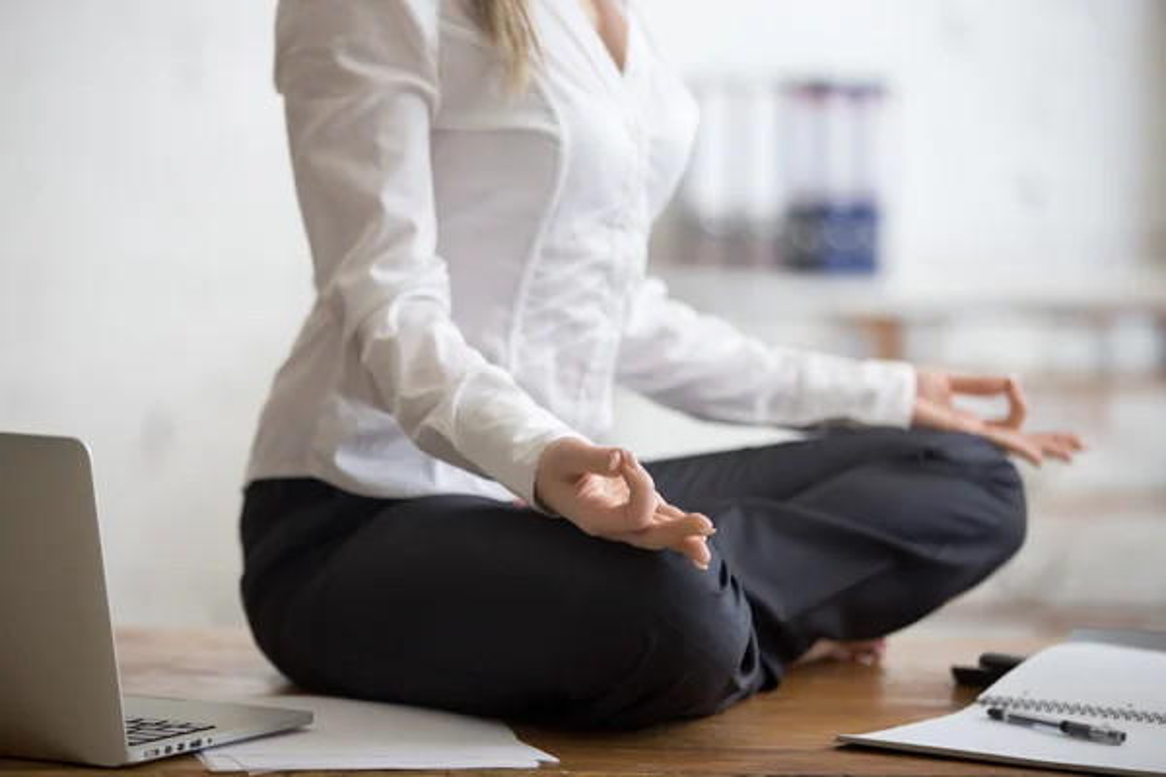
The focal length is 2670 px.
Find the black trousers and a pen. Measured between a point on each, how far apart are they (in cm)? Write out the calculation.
Black trousers: pixel (620, 599), depth ≈ 223.8 cm
Pen: pixel (1062, 727), depth ≈ 227.0 cm
Difference in the image plane ≈ 39.2 cm
Depth difference = 227.0 − 223.8 = 3.2 cm
Total distance = √(difference in the image plane² + depth difference²) = √(39.2² + 3.2²) = 39.3 cm
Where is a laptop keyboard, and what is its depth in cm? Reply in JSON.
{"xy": [158, 729], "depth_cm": 224.9}
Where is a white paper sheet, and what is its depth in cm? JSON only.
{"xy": [374, 743], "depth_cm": 225.5}
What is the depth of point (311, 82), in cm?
242.0
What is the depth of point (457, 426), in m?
2.255
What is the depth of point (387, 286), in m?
2.348
